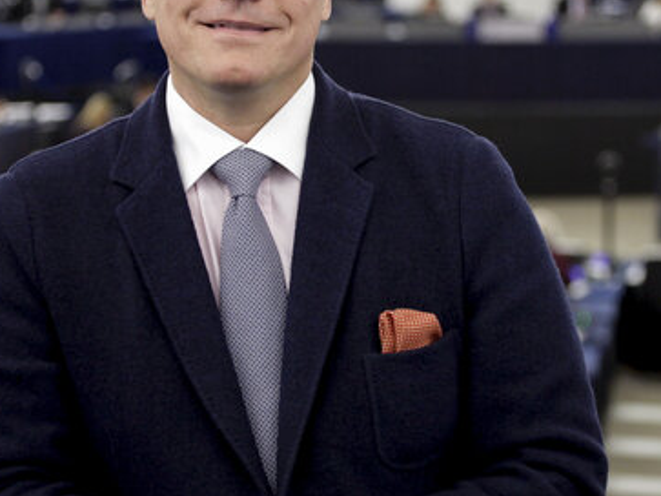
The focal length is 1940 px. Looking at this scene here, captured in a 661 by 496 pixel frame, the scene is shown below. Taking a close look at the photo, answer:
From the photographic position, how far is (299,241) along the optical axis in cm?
209

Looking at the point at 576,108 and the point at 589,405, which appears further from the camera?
the point at 576,108

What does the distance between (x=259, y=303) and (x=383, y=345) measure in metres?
0.14

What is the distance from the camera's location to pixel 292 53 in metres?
2.10

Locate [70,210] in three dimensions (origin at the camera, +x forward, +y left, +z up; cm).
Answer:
(212, 28, 4)

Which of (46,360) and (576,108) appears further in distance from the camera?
(576,108)

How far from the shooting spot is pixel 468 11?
2843 centimetres

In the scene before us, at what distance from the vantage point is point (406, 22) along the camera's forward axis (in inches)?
783

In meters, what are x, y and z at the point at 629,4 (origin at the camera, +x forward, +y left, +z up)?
(25.39, -3.94, 3.21)

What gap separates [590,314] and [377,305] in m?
8.76

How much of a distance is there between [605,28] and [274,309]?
16769 millimetres

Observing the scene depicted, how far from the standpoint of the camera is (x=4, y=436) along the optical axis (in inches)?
81.6

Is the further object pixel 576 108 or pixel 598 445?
pixel 576 108

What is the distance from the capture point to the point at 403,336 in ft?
6.77

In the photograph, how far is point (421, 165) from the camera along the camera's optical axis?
215 centimetres

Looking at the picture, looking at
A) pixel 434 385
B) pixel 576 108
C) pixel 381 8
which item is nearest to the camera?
pixel 434 385

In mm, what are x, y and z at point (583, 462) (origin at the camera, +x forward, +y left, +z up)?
(2079, -272, -230)

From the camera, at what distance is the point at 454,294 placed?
82.7 inches

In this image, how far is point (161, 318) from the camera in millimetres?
2066

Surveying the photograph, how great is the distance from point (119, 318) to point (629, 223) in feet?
52.7

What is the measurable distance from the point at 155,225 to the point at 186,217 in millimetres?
34

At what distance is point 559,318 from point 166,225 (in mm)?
439

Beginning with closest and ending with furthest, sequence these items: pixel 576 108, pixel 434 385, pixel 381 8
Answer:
pixel 434 385 → pixel 576 108 → pixel 381 8
